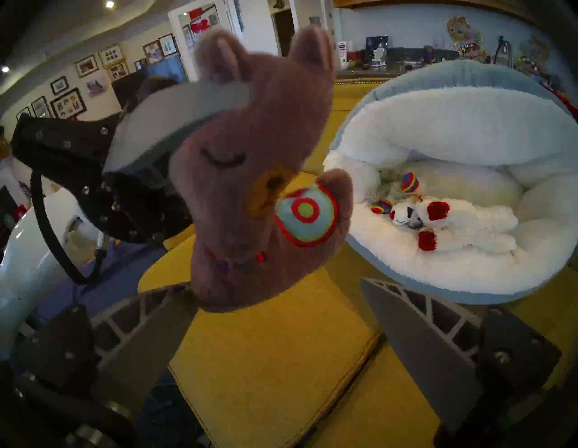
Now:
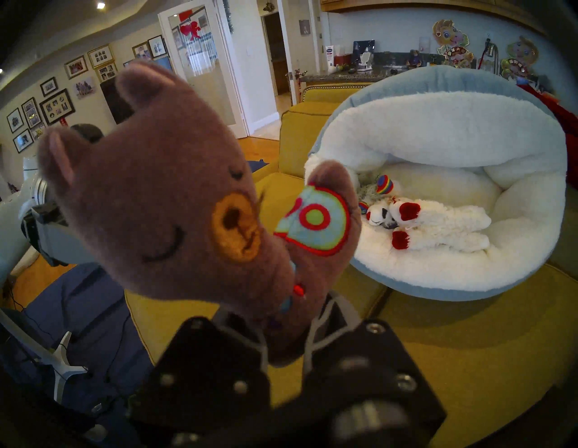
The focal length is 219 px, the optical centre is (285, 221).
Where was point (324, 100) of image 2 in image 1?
[340, 96]
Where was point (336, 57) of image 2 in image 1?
[349, 53]
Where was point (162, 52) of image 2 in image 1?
[172, 50]
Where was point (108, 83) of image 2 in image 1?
[119, 82]
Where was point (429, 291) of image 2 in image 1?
[455, 294]
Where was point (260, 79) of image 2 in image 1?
hidden
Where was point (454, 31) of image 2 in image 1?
[468, 28]
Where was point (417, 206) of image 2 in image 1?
[446, 205]
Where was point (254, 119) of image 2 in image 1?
hidden
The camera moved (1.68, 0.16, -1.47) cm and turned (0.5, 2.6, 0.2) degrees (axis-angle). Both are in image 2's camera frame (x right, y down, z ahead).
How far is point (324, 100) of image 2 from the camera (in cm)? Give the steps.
Match in image 1: (340, 96)
Lens distortion: small
Without the rotation = (340, 96) rotated by (-0.5, -2.6, -0.2) degrees = (329, 100)
Parallax in x = 329 - 324 = 5 px, too small to triangulate
Depth ≈ 88.4 cm
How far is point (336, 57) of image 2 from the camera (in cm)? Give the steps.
Match in image 1: (349, 53)
Lens distortion: too large to triangulate
Depth ≈ 163.6 cm
